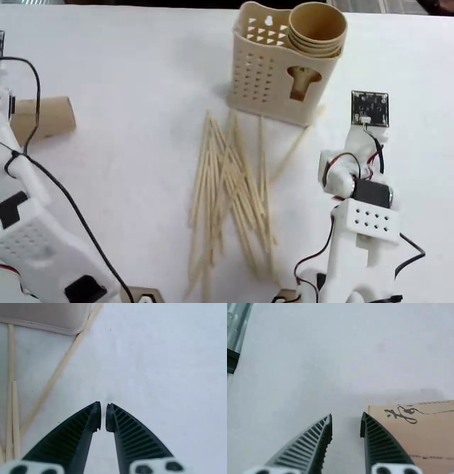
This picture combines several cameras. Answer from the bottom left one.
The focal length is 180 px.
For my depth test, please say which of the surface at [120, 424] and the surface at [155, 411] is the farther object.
surface at [155, 411]
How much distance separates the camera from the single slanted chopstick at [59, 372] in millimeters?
207
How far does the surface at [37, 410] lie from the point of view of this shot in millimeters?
199
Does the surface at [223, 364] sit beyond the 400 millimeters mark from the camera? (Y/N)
N
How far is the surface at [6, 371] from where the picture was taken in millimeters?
203
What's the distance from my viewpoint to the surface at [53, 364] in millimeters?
208
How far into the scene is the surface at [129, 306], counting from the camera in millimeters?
227
